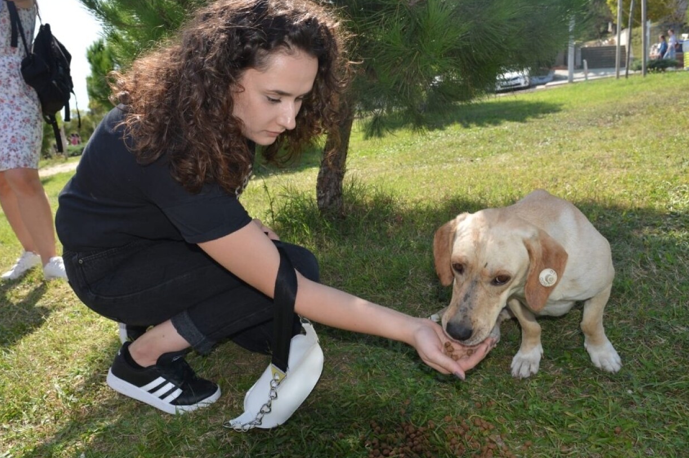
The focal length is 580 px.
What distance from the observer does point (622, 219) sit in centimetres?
402

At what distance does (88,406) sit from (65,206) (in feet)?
3.11

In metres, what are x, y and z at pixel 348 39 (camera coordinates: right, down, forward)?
(0.02, -1.08, 3.34)

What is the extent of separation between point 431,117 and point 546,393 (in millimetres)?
2598

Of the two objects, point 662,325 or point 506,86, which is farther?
point 506,86

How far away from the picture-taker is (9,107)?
3.92 m

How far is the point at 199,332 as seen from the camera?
2433mm

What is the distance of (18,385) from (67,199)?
3.65ft

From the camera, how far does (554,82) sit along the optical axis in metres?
26.0

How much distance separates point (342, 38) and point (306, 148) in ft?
2.12

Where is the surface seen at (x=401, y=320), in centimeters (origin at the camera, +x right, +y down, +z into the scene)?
(19, 30, 193)

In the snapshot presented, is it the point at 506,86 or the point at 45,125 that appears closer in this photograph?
the point at 506,86

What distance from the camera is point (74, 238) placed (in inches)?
92.3

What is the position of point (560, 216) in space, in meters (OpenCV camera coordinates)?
(0.96, -0.06, 2.61)

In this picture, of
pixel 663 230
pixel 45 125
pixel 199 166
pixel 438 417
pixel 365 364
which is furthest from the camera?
pixel 45 125

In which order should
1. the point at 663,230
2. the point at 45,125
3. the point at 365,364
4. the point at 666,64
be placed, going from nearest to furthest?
the point at 365,364
the point at 663,230
the point at 45,125
the point at 666,64

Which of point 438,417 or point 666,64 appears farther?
point 666,64

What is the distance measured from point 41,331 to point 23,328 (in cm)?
17

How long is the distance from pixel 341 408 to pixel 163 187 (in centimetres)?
115

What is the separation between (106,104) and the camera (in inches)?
261

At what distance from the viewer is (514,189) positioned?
509 centimetres

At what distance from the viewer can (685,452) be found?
2.03 metres

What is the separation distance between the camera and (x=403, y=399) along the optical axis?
2445 millimetres
